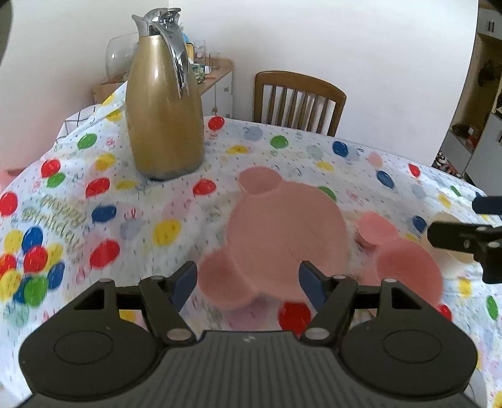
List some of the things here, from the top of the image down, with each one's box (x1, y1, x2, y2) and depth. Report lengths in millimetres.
1. gold thermos jug: [125, 8, 204, 180]; 319 mm
2. drinking glass: [194, 40, 206, 65]; 963 mm
3. drinking glass: [209, 52, 221, 69]; 996 mm
4. wooden chair: [253, 71, 346, 137]; 999 mm
5. white cabinet: [201, 72, 233, 118]; 908 mm
6. pink plate: [226, 167, 348, 301]; 342 mm
7. pink bowl: [356, 211, 399, 250]; 322 mm
8. pink bowl: [360, 238, 442, 307]; 260 mm
9. pink bowl: [197, 248, 259, 310]; 252 mm

